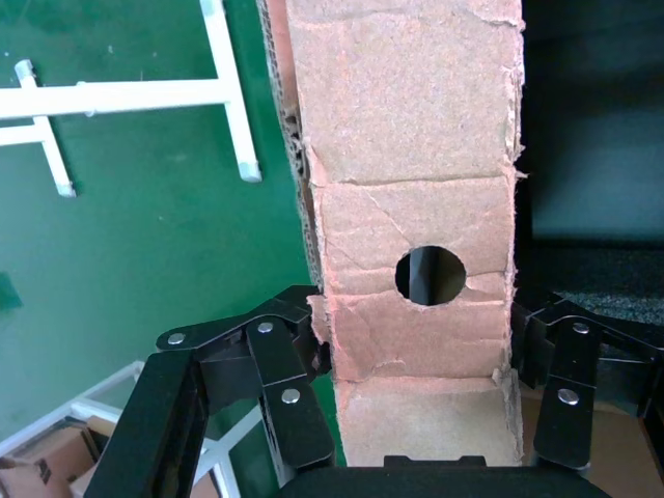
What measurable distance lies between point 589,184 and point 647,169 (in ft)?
0.136

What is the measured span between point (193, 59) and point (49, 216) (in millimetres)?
1263

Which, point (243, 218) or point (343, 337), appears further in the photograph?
point (243, 218)

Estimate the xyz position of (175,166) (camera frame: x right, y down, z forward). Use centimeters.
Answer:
(-54.6, -29.1, 165.4)

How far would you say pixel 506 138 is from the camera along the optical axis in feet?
0.343

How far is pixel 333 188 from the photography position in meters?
0.117

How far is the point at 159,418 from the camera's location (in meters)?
0.095

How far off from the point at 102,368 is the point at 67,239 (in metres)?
0.737

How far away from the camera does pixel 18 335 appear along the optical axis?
2.893 meters

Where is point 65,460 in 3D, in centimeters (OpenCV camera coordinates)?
(-87.7, 70.2, 156.4)

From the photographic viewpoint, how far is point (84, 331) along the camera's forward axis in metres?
2.463

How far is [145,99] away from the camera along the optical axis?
1214 mm

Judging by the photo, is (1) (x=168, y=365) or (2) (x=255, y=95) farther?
(2) (x=255, y=95)

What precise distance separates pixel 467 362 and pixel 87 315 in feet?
8.606

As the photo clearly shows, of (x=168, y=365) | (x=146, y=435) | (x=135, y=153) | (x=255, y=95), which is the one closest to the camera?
(x=146, y=435)

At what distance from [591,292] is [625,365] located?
0.707ft

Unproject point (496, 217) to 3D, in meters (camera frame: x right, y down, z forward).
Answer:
(0.042, -0.008, 0.111)

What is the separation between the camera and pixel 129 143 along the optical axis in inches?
68.32

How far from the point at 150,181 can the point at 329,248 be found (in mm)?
1784

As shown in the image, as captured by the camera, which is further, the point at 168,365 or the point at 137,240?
the point at 137,240

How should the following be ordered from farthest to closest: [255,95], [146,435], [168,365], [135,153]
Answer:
[135,153] → [255,95] → [168,365] → [146,435]

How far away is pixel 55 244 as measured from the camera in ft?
7.506

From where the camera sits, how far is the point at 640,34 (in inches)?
11.52
